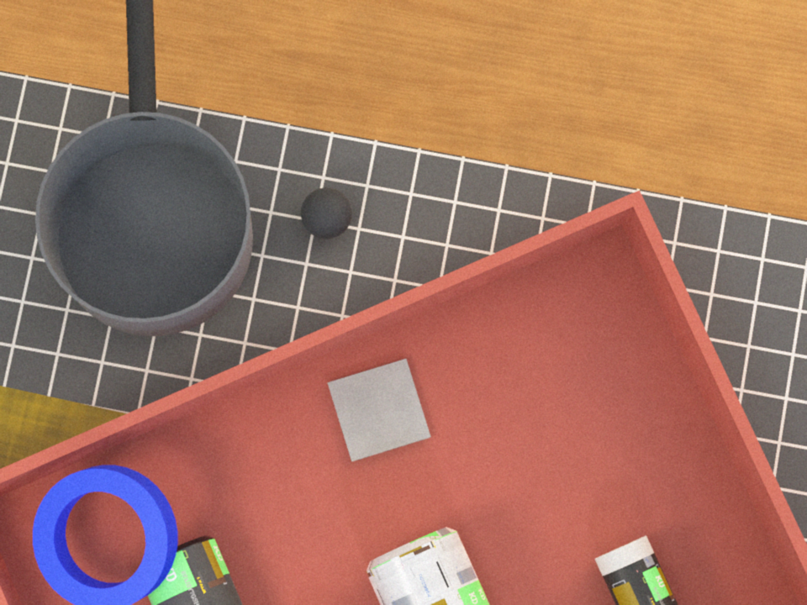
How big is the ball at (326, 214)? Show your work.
Actual size ≈ 4.1 cm
Opposite edges: (326, 187), (326, 238)
Apparent size = 238 − 187 = 51 px
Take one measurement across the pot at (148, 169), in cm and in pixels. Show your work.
Actual size ≈ 15.7 cm
Opposite edges: (36, 226), (212, 137)
Apparent size = √((212 − 36)² + (226 − 137)²) = 197 px
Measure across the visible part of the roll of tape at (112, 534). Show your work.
Actual size ≈ 11.5 cm
Opposite edges: (33, 534), (176, 534)
Apparent size = 176 − 33 = 143 px
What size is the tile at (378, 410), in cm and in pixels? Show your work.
Actual size ≈ 6.8 cm
Opposite edges: (366, 370), (391, 449)
Apparent size = √((391 − 366)² + (449 − 370)²) = 83 px
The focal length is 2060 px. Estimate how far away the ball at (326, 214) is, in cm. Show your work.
Depth = focal length × actual size / apparent size = 2060 × 4.1 / 51 = 165.6 cm
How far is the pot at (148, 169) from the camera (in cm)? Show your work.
Depth = focal length × actual size / apparent size = 2060 × 15.7 / 197 = 164.2 cm
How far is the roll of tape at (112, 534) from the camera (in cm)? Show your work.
Depth = focal length × actual size / apparent size = 2060 × 11.5 / 143 = 165.7 cm
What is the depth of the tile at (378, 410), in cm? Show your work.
Depth = focal length × actual size / apparent size = 2060 × 6.8 / 83 = 168.8 cm
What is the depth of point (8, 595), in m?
1.625
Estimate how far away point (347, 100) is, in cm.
252.0
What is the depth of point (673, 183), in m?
2.513
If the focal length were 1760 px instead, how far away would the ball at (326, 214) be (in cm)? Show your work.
Depth = focal length × actual size / apparent size = 1760 × 4.1 / 51 = 141.5 cm
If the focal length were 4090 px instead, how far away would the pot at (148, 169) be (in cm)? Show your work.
Depth = focal length × actual size / apparent size = 4090 × 15.7 / 197 = 326.0 cm
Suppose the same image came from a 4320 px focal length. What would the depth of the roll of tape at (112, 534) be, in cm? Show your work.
Depth = focal length × actual size / apparent size = 4320 × 11.5 / 143 = 347.4 cm
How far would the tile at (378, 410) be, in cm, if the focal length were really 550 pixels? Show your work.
Depth = focal length × actual size / apparent size = 550 × 6.8 / 83 = 45.1 cm
